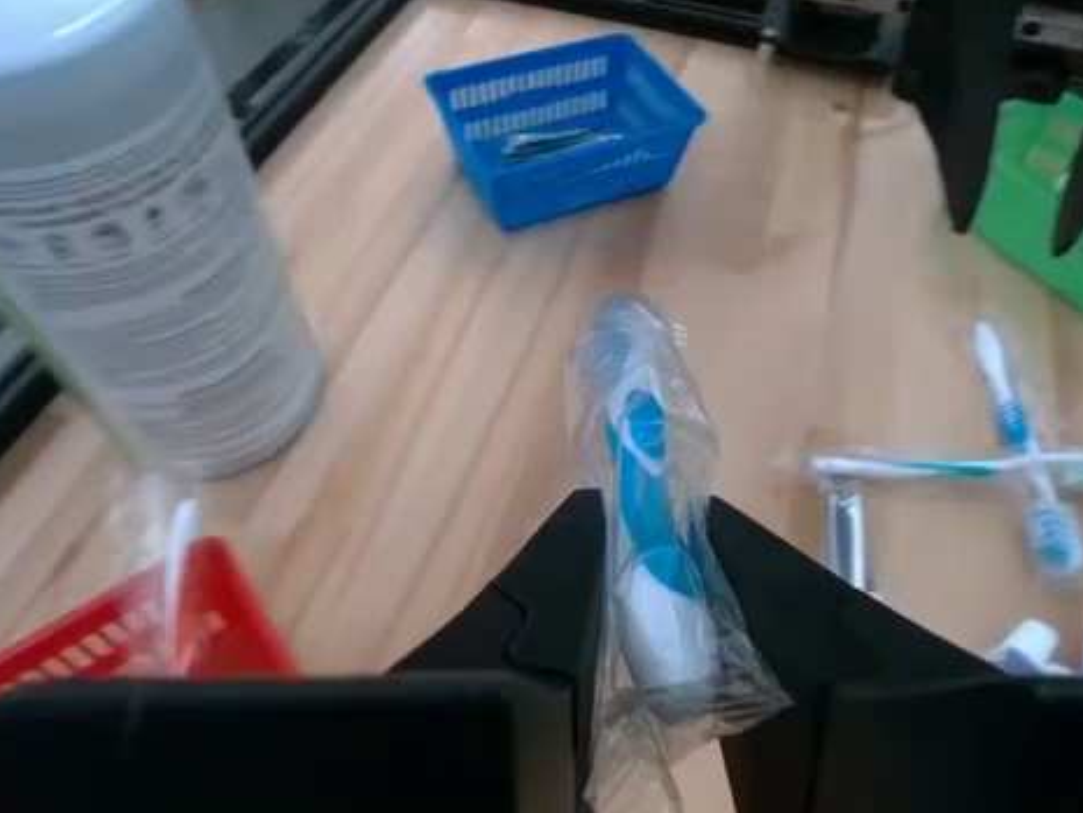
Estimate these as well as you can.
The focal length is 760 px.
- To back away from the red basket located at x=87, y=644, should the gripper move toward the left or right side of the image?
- Right.
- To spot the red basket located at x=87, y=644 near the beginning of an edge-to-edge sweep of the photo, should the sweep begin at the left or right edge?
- Left.
